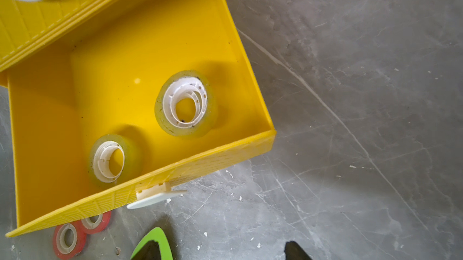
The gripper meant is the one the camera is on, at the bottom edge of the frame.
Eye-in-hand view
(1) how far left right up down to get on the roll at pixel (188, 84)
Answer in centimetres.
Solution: 2.5 centimeters left; 6.4 centimeters up
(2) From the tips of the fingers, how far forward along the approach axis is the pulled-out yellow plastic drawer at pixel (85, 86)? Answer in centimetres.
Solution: approximately 14.3 centimeters
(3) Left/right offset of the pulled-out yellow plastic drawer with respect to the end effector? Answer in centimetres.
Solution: 14.7 centimeters left
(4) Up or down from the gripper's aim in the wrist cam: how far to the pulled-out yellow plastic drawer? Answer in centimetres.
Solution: 5.3 centimeters up
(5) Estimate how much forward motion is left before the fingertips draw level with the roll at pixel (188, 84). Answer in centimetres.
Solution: approximately 9.1 centimeters
